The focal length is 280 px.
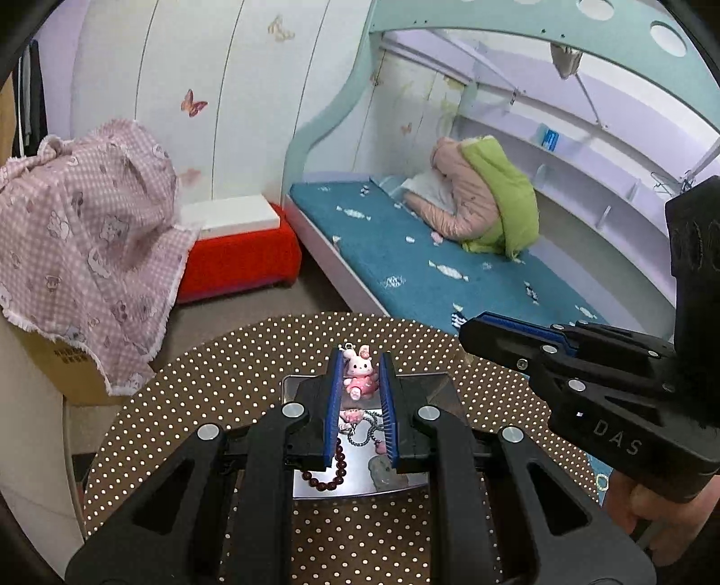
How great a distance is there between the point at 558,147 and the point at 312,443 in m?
1.765

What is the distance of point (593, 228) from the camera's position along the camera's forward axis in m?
1.019

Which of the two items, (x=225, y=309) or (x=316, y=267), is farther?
(x=316, y=267)

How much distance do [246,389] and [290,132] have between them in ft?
4.280

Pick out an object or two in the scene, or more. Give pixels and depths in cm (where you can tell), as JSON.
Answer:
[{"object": "pale jade pendant", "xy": [382, 474], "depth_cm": 20.1}, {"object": "pink bunny charm", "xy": [357, 375], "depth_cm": 12.1}, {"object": "grey chain", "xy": [364, 427]}, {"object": "brown dotted cloth", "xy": [201, 397], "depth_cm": 21.8}, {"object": "shiny tray", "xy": [438, 387], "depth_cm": 23.1}, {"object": "dark red bead bracelet", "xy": [331, 474]}]

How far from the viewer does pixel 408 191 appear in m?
1.388

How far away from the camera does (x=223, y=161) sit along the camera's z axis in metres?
1.095

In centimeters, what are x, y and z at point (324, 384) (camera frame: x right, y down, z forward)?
(-1.3, 3.4, 9.4)

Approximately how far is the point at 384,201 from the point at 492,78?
1209mm

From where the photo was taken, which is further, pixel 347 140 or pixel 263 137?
pixel 347 140

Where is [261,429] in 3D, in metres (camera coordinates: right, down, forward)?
(-0.028, 0.039, 0.067)

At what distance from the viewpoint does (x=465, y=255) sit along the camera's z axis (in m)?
1.191

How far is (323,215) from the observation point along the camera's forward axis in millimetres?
1162

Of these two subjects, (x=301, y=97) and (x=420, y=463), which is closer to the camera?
(x=420, y=463)

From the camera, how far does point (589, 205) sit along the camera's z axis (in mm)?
1052

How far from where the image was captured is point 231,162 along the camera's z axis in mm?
1118

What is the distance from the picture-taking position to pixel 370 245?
41.49 inches

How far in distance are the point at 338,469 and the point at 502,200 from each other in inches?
49.51
